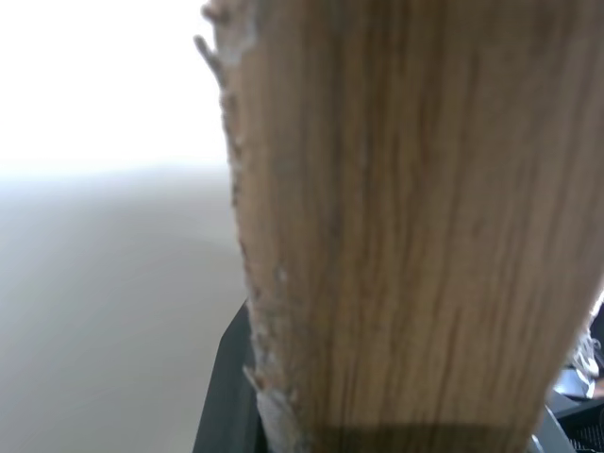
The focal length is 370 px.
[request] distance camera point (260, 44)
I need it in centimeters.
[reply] 3.9 cm
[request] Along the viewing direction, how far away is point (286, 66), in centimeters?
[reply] 4.0 cm
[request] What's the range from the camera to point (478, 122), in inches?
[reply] 1.6 in
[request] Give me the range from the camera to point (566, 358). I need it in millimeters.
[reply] 53 mm
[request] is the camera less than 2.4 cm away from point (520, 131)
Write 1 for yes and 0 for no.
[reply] 0
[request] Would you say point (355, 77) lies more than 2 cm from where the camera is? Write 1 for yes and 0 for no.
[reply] 1
